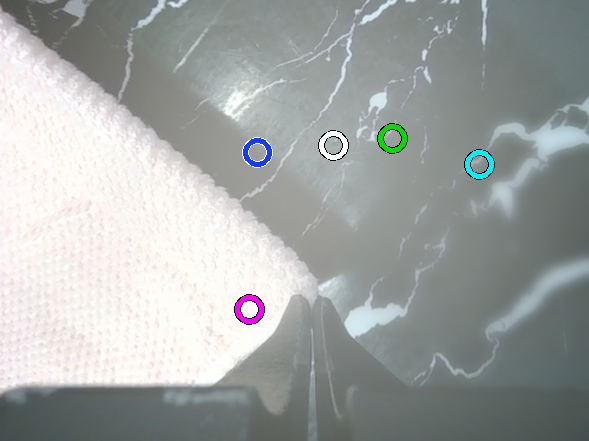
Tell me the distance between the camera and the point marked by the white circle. 17.8cm
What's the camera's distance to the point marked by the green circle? 17.2cm
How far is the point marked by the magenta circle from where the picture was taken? 16.6cm
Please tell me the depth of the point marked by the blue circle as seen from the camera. 18.6cm
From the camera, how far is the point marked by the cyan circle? 16.5cm
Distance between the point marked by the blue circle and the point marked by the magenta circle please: 6.2cm
